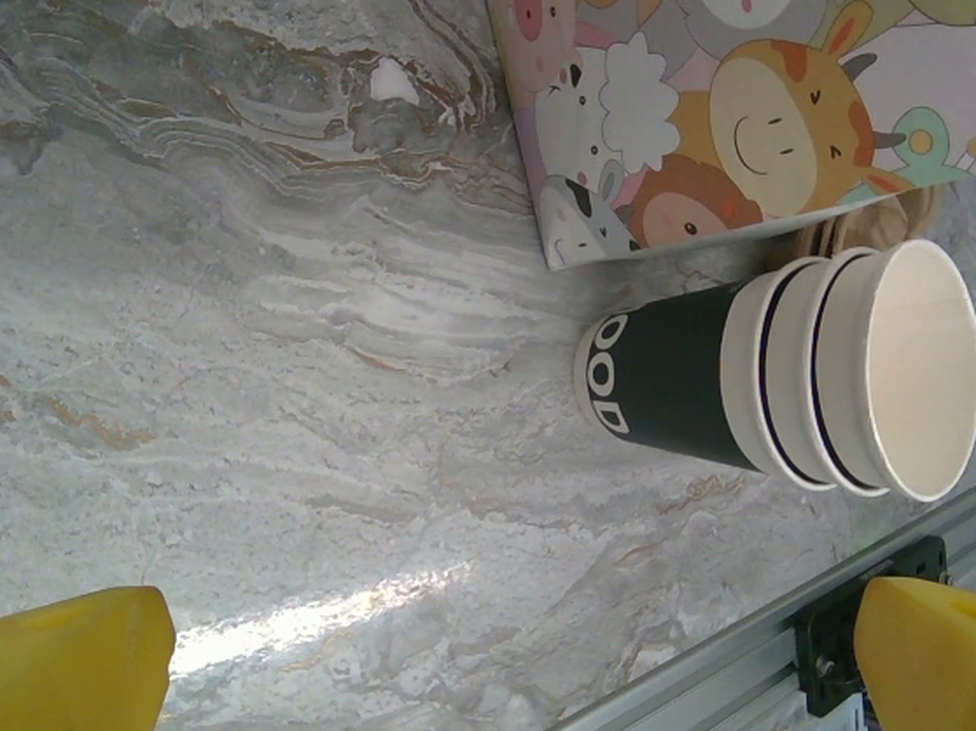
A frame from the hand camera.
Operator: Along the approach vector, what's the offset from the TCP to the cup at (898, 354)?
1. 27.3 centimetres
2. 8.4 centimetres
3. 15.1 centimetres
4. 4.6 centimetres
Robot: 3.
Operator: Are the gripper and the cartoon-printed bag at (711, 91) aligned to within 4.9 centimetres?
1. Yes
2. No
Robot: 2.
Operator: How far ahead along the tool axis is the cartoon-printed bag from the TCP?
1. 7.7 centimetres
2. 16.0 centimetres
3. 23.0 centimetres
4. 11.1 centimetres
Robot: 2.
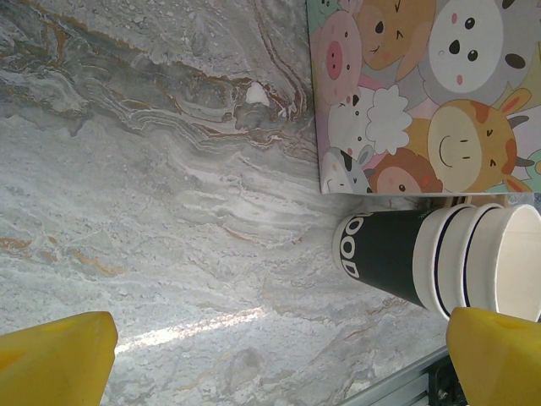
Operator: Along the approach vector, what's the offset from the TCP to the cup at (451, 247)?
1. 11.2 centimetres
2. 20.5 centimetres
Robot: 1.
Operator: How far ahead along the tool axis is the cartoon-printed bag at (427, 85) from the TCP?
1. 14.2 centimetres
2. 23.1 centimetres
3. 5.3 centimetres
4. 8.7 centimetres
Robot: 1.
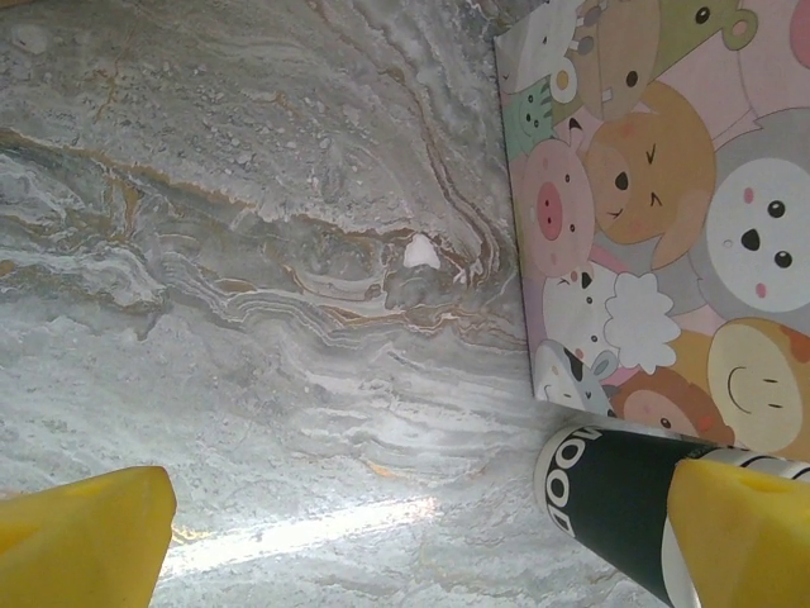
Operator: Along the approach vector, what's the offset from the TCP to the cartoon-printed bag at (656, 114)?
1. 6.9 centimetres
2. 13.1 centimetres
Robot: 2.
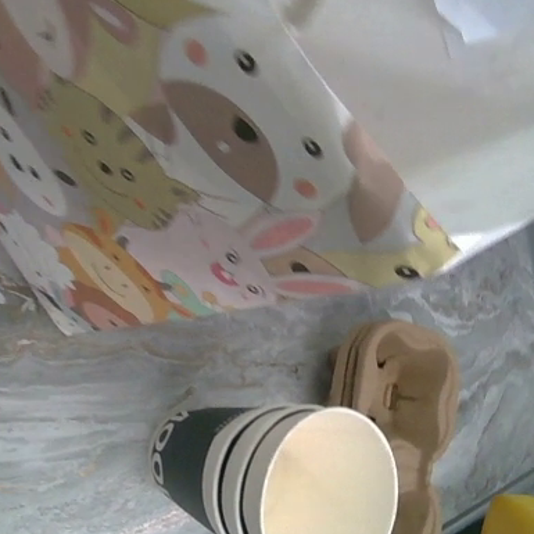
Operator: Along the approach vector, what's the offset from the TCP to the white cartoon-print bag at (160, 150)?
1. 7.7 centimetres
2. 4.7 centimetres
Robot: 1.
